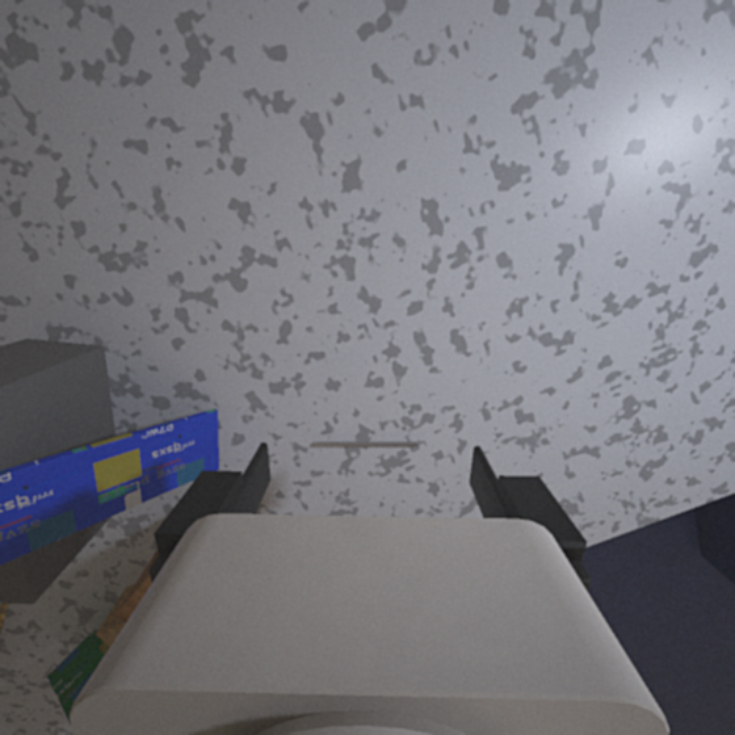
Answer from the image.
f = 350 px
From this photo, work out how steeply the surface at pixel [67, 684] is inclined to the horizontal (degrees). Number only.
90
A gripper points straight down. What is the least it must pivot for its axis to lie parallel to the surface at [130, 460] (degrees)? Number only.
41
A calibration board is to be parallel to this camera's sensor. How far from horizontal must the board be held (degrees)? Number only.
19
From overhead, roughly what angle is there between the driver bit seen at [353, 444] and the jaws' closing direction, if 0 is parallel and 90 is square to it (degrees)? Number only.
1
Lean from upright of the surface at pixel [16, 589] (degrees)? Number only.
90
